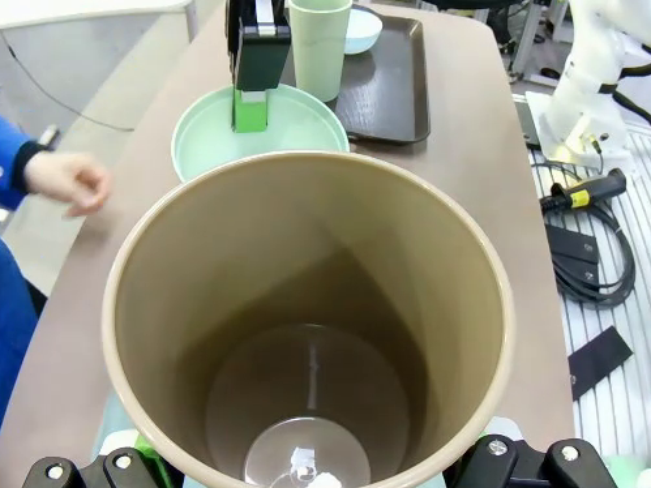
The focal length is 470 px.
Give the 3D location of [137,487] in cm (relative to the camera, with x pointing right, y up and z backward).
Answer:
(-4.0, -5.1, -8.6)

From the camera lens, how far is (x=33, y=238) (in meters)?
1.671

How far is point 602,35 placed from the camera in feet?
2.371

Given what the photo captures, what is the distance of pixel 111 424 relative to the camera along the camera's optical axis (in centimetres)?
40.5

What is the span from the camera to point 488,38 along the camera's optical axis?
0.886m

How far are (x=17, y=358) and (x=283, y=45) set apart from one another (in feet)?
1.668

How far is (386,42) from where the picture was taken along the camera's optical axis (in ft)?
2.735

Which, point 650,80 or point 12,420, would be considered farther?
point 650,80

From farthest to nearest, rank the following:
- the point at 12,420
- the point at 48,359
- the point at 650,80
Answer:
the point at 650,80, the point at 48,359, the point at 12,420

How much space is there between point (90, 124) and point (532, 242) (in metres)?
2.106

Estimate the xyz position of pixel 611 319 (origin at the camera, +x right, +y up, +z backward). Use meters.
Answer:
(0.457, -0.120, -0.657)

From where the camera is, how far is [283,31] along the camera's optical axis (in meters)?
0.235

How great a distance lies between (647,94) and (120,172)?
2.430 metres

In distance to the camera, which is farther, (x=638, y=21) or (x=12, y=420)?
(x=638, y=21)

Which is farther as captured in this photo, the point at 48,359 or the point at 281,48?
the point at 48,359

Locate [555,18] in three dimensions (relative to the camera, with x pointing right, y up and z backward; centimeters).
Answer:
(155.1, 154.4, -271.4)

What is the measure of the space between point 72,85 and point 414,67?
1949 millimetres

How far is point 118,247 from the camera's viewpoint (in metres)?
0.540

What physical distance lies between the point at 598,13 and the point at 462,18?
31.6cm

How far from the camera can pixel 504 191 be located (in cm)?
61.7

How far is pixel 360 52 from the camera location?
2.596ft

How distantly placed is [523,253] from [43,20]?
1243mm

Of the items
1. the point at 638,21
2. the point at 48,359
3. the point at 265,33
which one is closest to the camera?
the point at 265,33
